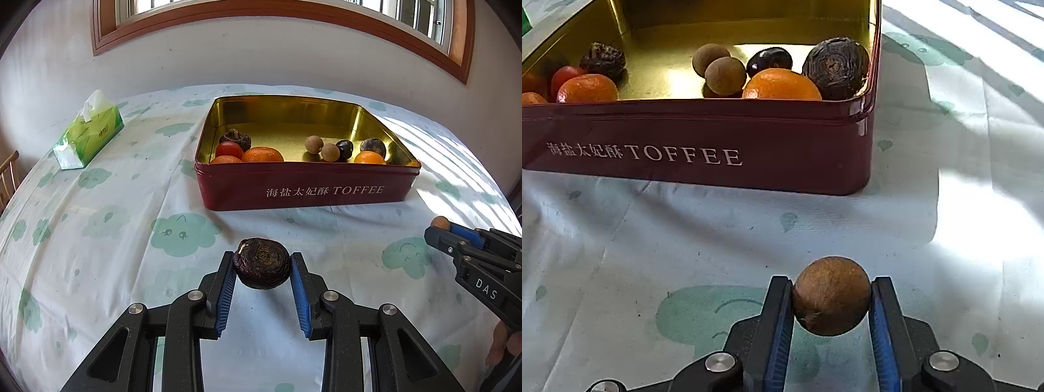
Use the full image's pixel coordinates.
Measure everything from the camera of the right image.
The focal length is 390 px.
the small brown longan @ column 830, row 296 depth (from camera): 11cm.
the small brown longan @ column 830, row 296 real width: 2cm.
